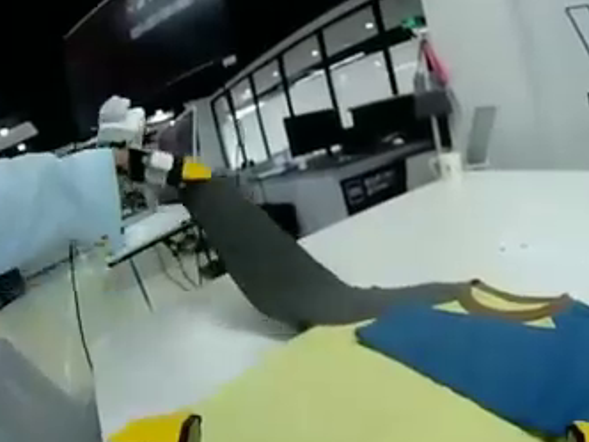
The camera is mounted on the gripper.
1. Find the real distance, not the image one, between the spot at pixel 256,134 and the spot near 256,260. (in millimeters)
about 5933 mm
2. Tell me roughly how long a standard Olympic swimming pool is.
50 metres
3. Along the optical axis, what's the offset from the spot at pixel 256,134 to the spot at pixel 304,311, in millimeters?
about -5740 mm
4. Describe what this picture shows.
A yellow, blue and dark grey garment lies on a white table while a yellow-tipped gripper on the left lifts its grey part, with desks, monitors and windows in the background.
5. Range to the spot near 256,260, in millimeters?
about 501 mm
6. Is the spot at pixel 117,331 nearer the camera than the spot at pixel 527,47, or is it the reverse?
the spot at pixel 117,331
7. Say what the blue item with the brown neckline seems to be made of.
Fabric, perhaps cotton
